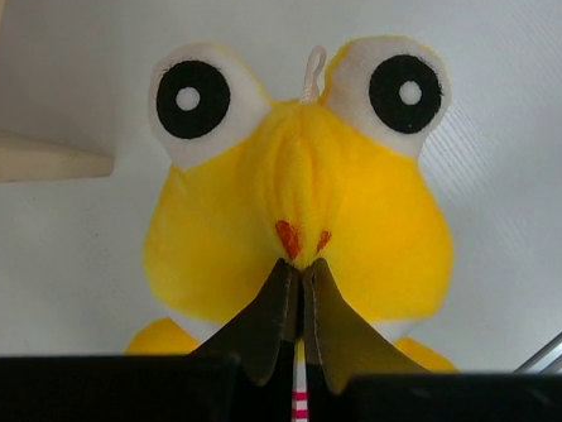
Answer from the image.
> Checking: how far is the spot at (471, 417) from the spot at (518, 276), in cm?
41.6 cm
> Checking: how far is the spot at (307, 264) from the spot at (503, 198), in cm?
31.3 cm
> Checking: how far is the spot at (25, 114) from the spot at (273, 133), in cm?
28.7 cm
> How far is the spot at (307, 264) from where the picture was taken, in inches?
5.3 in
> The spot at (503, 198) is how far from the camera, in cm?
39.4 cm
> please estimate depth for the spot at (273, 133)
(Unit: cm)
14.5 cm
